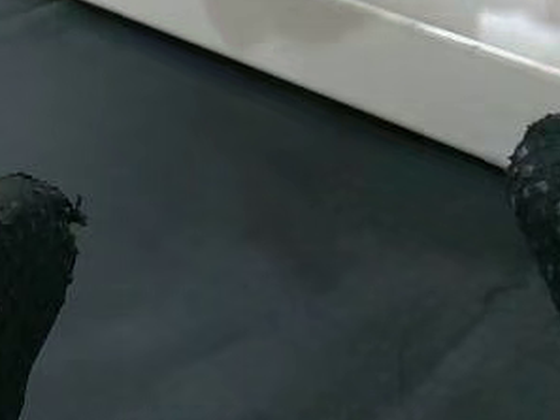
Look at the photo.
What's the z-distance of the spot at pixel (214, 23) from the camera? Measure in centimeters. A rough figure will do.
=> 25
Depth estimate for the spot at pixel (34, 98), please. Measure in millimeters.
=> 236
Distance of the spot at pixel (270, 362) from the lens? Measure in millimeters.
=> 173
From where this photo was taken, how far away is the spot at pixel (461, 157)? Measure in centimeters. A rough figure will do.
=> 22
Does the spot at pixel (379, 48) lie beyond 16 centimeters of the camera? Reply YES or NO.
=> YES
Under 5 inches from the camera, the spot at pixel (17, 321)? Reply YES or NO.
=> YES
